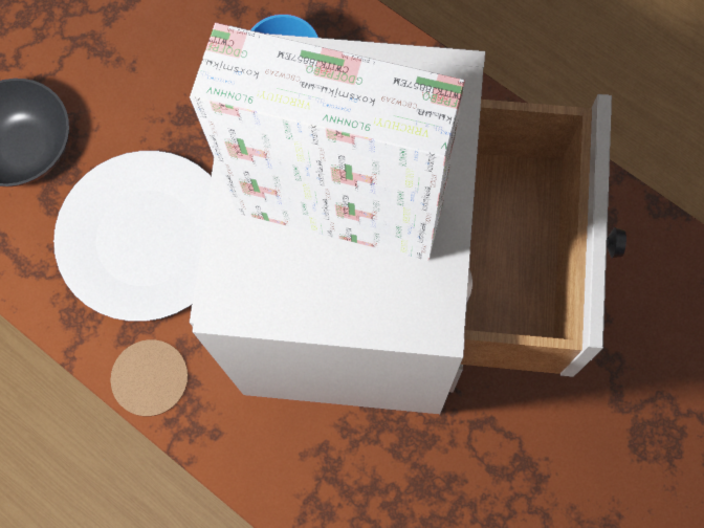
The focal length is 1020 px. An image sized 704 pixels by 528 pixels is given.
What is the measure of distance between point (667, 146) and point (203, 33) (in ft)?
3.309

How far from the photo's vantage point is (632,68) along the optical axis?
6.396ft

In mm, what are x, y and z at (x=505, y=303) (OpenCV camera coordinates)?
(146, 37, 974)

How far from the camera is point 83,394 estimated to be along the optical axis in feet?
5.908

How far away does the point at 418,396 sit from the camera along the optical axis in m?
1.016

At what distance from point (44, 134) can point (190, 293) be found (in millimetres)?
272

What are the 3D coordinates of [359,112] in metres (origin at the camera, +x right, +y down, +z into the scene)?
(0.005, -0.093, 0.629)

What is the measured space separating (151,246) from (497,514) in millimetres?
487

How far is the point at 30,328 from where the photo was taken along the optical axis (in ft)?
3.790

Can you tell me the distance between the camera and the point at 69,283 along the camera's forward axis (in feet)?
3.770

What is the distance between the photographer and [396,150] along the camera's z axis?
62.9 cm

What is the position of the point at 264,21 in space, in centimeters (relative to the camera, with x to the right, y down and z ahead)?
(-10.0, -27.6, 116.6)

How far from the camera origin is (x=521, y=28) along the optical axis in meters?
1.979

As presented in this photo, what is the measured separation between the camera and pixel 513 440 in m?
1.106

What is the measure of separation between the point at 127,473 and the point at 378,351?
41.95 inches

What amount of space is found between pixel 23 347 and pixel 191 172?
2.618 ft

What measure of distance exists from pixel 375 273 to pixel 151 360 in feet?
1.321

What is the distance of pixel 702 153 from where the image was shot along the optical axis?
1.898 meters
